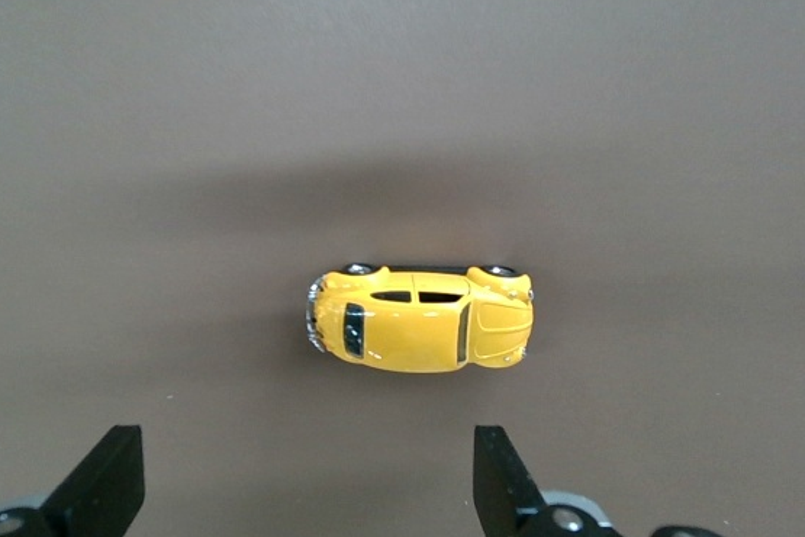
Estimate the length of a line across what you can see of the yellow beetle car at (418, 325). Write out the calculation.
True size ≈ 4.9 cm
Endpoints: (418, 372), (420, 268)
Size in the image = sqrt((420 - 418)^2 + (372 - 268)^2) = 104 px
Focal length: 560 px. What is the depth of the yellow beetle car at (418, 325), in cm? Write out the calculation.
Depth = focal length * true size / size in the image = 560 * 4.9 / 104 = 26.4 cm
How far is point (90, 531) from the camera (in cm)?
12.0
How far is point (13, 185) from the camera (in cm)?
27.8
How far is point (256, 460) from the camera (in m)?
0.312
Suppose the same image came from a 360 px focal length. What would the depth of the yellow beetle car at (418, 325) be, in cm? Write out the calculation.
Depth = focal length * true size / size in the image = 360 * 4.9 / 104 = 17.0 cm
